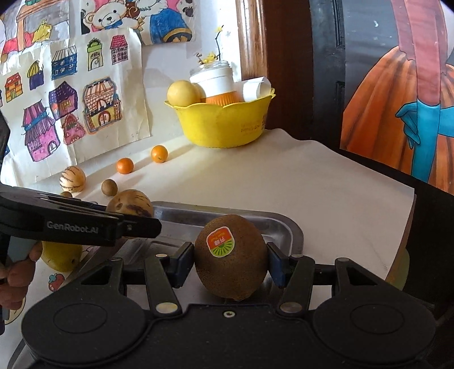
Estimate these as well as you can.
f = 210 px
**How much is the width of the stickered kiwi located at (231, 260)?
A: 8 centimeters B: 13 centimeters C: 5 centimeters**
C: 5 centimeters

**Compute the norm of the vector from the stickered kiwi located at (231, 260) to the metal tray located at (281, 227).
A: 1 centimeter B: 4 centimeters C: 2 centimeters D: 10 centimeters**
D: 10 centimeters

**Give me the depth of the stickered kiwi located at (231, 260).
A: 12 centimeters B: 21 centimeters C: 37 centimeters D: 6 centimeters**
A: 12 centimeters

